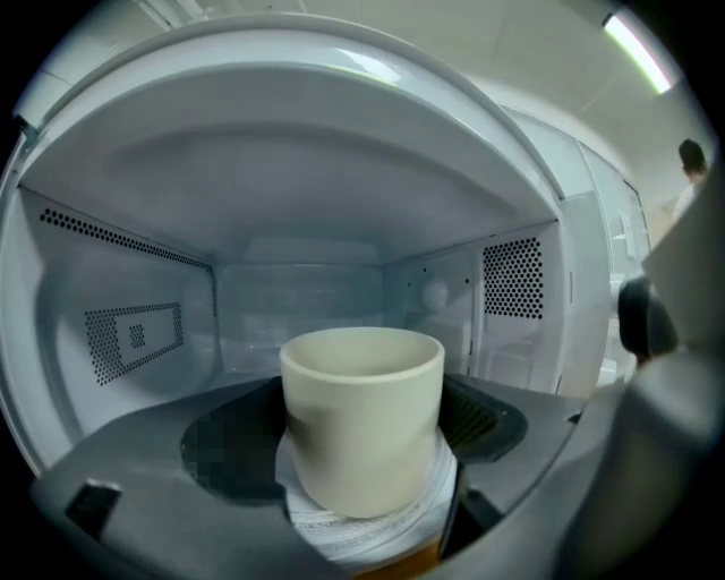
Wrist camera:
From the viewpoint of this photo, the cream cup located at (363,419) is 5.1 cm away.
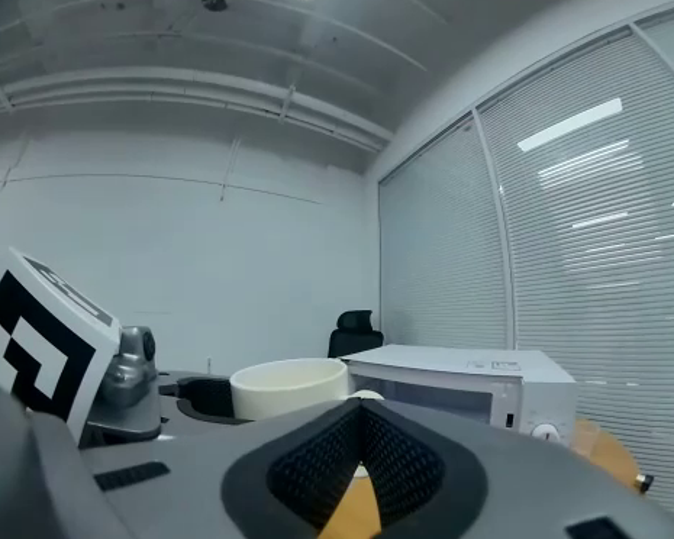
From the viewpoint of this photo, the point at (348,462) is 8.0 cm away.
